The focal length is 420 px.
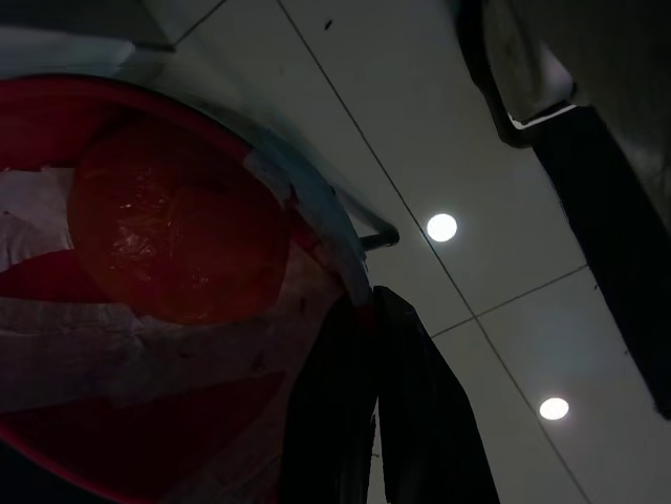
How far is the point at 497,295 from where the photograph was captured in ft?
2.543

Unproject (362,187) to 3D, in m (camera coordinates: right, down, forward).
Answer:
(0.047, -0.114, 0.741)

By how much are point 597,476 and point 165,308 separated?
1.022 m

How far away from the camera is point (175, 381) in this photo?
0.150 m

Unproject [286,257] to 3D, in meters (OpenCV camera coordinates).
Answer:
(-0.015, 0.002, 0.131)

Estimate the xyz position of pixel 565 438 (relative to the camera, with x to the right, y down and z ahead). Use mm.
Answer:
(466, 376, 842)

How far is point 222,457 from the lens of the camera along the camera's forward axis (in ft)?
0.452

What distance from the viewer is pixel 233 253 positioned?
13.3 centimetres

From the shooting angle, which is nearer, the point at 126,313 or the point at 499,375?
the point at 126,313

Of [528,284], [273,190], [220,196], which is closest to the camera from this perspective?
[273,190]

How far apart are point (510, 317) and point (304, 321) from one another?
0.741 m

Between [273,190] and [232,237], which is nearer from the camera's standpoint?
[273,190]

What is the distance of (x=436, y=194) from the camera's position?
72.6 centimetres

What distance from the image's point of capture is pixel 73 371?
144 millimetres

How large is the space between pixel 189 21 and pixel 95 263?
66.1 centimetres

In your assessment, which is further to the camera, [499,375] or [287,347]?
[499,375]

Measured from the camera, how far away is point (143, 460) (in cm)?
13.6

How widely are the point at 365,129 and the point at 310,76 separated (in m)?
0.123

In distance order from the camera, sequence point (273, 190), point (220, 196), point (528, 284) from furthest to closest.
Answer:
point (528, 284) → point (220, 196) → point (273, 190)

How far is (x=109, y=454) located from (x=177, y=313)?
49 mm

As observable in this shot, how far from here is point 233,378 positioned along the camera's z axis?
0.146 m

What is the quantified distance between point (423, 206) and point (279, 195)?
0.682 meters

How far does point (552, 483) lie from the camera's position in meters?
0.873
